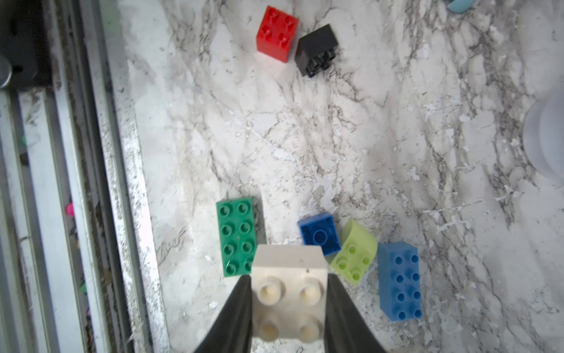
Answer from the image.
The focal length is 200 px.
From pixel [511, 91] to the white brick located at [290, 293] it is 0.32 m.
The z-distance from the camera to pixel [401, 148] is 0.21 m.
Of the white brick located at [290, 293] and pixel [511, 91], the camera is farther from pixel [511, 91].
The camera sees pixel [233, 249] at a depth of 0.18 m.
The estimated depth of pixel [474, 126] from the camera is 0.22 m.
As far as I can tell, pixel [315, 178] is 0.20 m from the camera.
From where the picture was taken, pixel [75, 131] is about 0.19 m away.
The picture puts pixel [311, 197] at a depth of 0.20 m.
